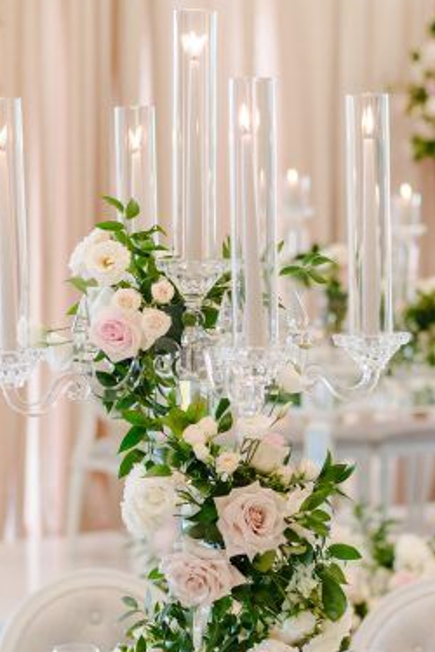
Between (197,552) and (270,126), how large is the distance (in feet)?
1.68

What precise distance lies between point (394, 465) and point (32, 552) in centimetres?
210

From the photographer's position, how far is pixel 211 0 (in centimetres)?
830

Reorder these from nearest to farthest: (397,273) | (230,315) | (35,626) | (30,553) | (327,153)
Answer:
(230,315)
(35,626)
(397,273)
(30,553)
(327,153)

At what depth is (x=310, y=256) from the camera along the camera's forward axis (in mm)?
2621

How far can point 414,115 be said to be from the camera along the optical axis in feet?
28.1

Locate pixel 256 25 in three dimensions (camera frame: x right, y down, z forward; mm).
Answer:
(170, -1295, 8461)

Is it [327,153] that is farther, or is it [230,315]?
[327,153]

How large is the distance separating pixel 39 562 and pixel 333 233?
2.31m

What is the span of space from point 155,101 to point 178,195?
570 centimetres

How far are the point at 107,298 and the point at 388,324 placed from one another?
13.9 inches

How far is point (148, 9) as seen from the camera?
8.12m

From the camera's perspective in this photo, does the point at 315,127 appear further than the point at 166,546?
Yes

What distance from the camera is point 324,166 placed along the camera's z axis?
27.9 feet

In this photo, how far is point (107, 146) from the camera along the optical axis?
7913mm

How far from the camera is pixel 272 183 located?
2.26 meters

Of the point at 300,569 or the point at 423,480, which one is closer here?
the point at 300,569

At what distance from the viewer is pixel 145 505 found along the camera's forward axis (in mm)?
2355

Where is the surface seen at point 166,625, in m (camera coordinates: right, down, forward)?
(-0.07, 0.39, 2.48)

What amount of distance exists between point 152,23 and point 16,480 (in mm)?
1975

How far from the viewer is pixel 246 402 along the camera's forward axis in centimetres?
229

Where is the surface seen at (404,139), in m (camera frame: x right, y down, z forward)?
(0.84, -0.84, 8.79)

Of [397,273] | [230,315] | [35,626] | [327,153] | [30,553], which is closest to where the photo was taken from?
[230,315]
